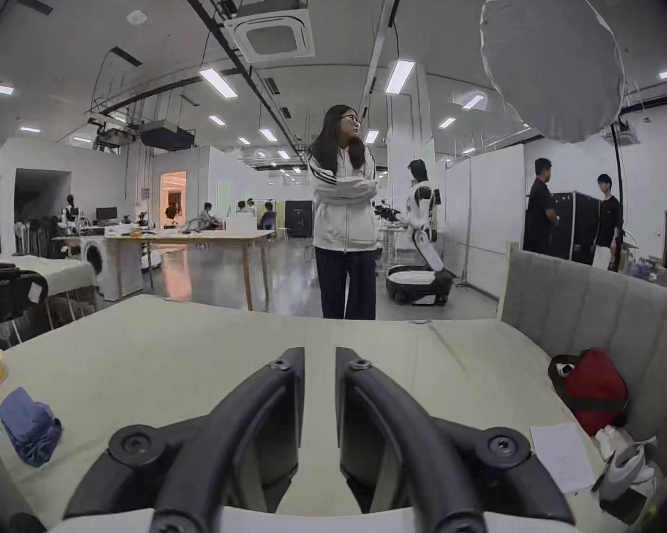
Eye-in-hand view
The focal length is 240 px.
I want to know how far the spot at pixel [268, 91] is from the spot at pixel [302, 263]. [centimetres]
537.7 cm.

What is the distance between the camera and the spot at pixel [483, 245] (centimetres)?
272.3 cm.

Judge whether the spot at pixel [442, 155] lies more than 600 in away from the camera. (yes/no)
No.

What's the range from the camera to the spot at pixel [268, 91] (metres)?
5.642 m.

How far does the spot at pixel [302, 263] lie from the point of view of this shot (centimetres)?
456.3 cm.

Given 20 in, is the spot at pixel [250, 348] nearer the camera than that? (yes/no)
No.

